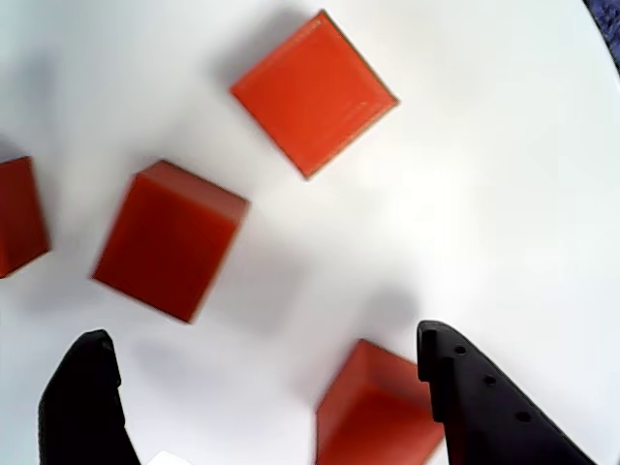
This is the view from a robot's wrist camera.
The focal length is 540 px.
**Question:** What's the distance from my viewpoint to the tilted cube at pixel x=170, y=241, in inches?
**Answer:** roughly 3.4 inches

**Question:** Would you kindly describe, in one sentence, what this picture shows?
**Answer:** The picture shows four red cubes, two of them partly out of frame, on a white surface with a curved edge, with two black gripper fingers reaching in from the bottom.

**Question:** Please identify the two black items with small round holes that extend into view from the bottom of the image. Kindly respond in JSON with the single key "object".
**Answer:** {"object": "gripper fingers"}

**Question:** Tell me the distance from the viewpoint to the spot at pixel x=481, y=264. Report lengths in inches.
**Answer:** roughly 4.5 inches

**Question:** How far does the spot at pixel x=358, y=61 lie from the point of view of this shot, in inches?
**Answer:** roughly 3.5 inches

